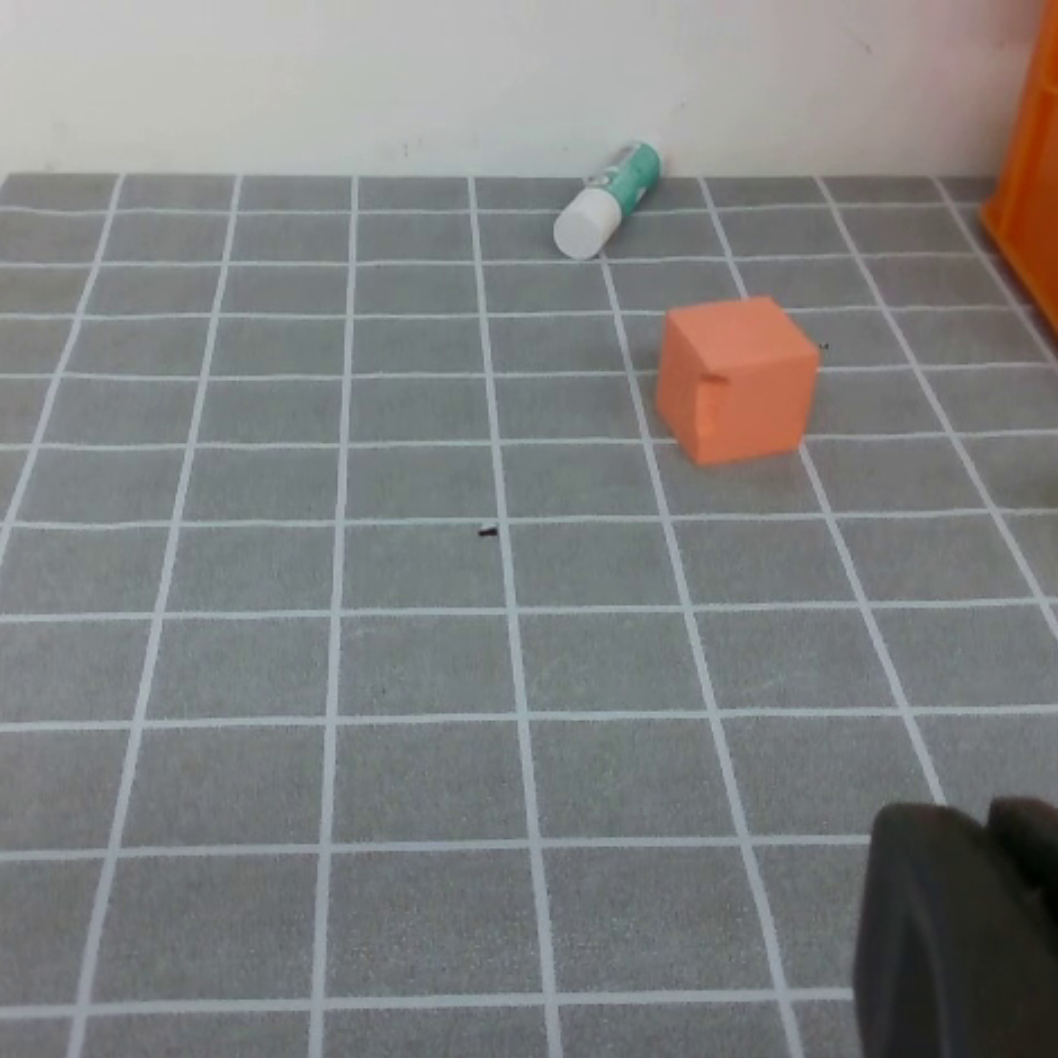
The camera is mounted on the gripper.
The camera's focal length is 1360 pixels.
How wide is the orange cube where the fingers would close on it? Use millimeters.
I'd put it at 50 mm.
